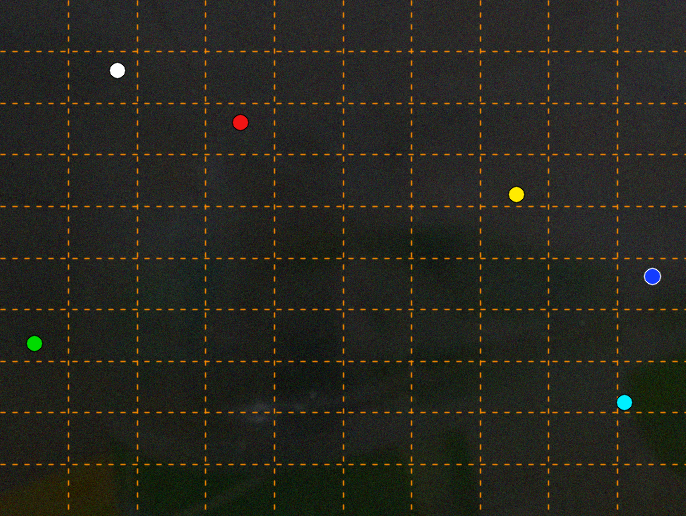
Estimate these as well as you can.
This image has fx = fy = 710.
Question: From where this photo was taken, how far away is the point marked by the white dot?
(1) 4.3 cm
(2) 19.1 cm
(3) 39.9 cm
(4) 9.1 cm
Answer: 4

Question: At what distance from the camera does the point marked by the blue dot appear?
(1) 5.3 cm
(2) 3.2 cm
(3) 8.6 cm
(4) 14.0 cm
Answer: 4

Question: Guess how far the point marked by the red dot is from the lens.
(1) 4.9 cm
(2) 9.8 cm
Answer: 2

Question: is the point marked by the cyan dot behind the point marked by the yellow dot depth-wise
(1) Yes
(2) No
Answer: 2

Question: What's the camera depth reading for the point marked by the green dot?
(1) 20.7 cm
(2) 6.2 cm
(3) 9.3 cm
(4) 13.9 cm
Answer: 3

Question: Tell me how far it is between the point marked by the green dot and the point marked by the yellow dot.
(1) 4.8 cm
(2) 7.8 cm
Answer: 2

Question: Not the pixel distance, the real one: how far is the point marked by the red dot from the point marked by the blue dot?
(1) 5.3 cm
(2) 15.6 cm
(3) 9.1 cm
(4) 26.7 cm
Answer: 3

